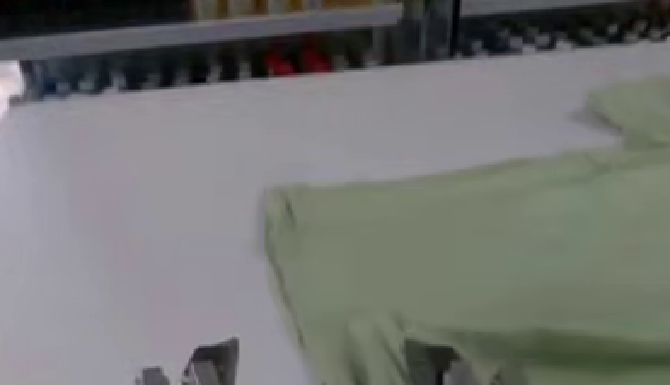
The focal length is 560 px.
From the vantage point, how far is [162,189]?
481 millimetres

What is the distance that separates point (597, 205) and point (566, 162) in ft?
0.220

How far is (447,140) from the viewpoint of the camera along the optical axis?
1.792ft

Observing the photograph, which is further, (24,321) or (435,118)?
(435,118)

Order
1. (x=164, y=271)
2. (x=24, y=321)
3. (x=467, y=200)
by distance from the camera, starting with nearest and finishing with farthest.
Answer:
(x=24, y=321) < (x=164, y=271) < (x=467, y=200)

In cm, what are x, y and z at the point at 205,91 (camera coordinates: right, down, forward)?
(-15.2, -11.8, 65.3)

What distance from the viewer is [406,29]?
1.198 metres

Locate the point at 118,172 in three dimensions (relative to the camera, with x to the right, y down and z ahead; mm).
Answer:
(-201, -18, 506)

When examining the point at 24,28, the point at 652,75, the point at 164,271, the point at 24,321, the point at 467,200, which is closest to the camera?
the point at 24,321

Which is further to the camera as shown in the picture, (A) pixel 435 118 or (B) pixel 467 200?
(A) pixel 435 118

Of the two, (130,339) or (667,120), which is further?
(667,120)

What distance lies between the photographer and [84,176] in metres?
0.502

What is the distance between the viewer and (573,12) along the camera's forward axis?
152.3 cm

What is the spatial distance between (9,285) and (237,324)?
0.566ft

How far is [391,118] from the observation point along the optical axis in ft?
1.935

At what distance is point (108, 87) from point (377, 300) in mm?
1051

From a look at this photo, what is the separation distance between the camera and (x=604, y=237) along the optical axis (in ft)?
1.361

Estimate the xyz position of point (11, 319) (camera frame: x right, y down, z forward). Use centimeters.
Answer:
(-21.4, 8.4, 35.1)

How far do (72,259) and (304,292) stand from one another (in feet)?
0.588

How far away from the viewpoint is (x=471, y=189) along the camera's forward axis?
1.546 feet

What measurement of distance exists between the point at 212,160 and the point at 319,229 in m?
0.150

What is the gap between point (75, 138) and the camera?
56.3 centimetres

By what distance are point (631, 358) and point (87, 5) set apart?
3.649 ft
